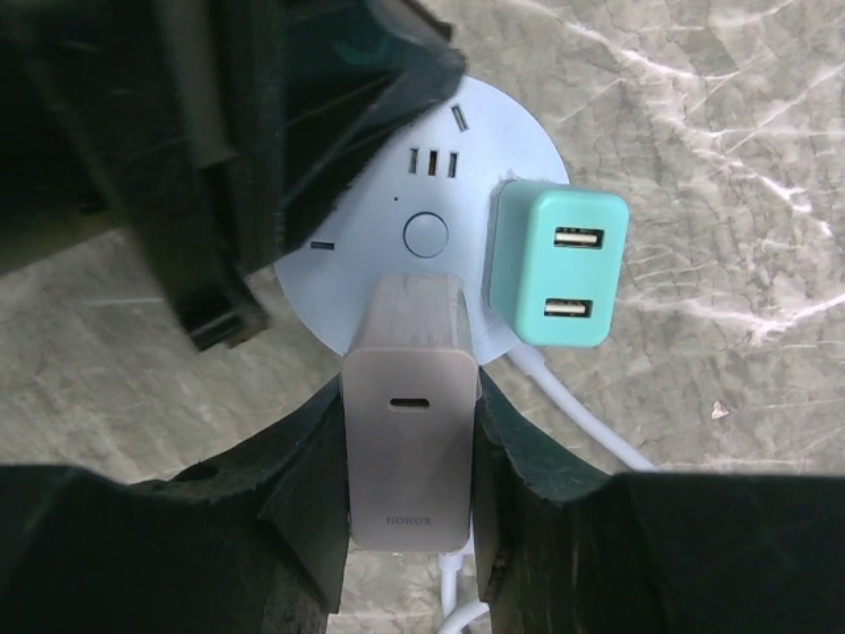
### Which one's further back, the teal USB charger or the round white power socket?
round white power socket

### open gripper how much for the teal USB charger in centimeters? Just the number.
3.8

